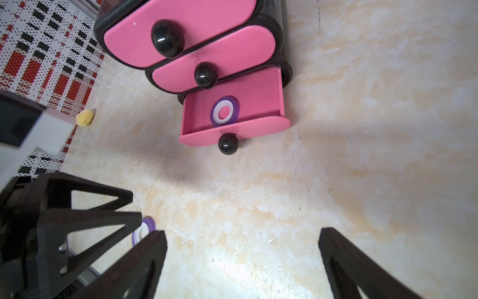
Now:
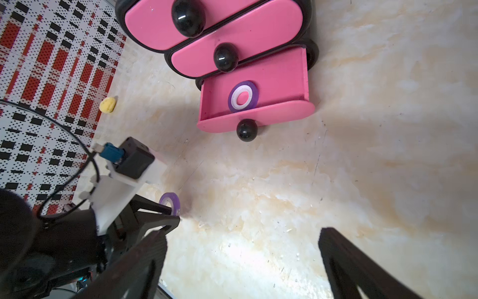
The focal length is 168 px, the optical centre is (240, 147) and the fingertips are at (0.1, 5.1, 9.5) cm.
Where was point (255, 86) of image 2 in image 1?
[236, 101]
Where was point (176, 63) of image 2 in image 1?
[157, 79]
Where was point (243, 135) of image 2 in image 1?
[224, 148]
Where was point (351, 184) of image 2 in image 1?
[325, 192]
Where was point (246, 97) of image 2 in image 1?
[228, 112]
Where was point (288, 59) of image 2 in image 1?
[264, 77]
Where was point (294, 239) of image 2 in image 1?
[275, 249]
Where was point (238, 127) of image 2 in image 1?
[220, 141]
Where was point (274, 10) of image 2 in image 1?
[249, 35]
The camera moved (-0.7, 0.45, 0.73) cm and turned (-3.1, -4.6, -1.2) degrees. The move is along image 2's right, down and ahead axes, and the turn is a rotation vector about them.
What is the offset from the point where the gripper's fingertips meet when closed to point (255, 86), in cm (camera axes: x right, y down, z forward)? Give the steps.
Same point in image 1: (236, 101)
Lens distortion: small
Corrected for the turn = (236, 101) rotated by (3.1, 4.6, 1.2) degrees = (251, 91)
Shift in y = 91 − 86 = 5 px, too small to triangulate
Depth ≈ 27.0 cm
Right of the camera ≈ 2.5 cm
Down from the camera ≈ -9.1 cm
From the fingertips = (right, down, depth) − fingertips = (2.5, -9.1, 27.0) − (0.1, 5.1, 9.5) = (2.4, -14.2, 17.5) cm
Would closing now pinch that exact spot? no
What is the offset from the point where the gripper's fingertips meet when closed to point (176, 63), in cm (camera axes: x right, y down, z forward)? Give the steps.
Same point in image 1: (157, 79)
Lens distortion: small
Corrected for the turn = (157, 79) rotated by (3.1, 4.6, 1.2) degrees = (173, 69)
Shift in y = 69 − 63 = 6 px, too small to triangulate
Depth ≈ 23.8 cm
Right of the camera ≈ -9.0 cm
Down from the camera ≈ -11.0 cm
From the fingertips = (right, down, depth) − fingertips = (-9.0, -11.0, 23.8) − (0.1, 5.1, 9.5) = (-9.1, -16.1, 14.3) cm
Would closing now pinch that exact spot? no
